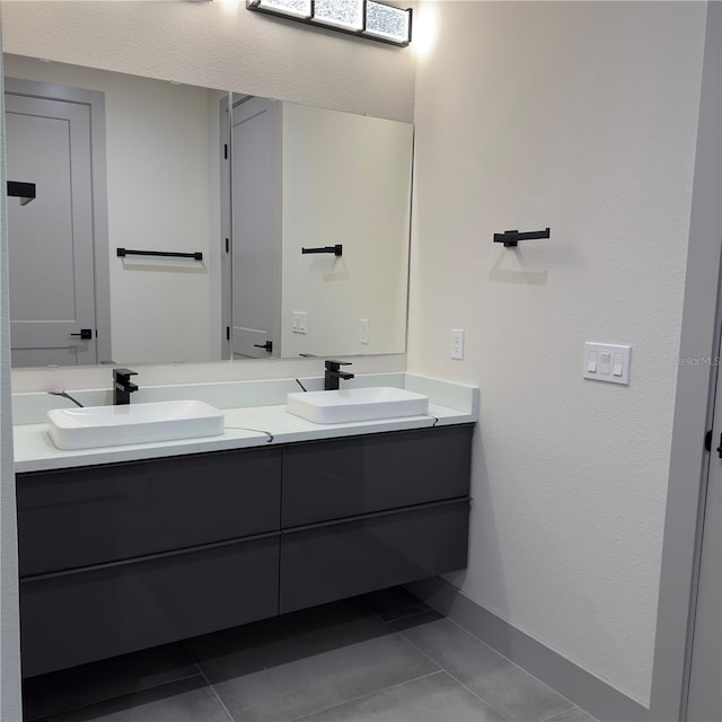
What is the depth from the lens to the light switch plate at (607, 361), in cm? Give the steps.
Edges: (583, 363), (631, 363)
Physical size across the line of sight ≈ 13.8 cm
Size in pixels = 631 - 583 = 48 px
Focal length ≈ 670 px
Distance = focal length · physical size / size in pixels = 670 · 13.8 / 48 = 192.6 cm
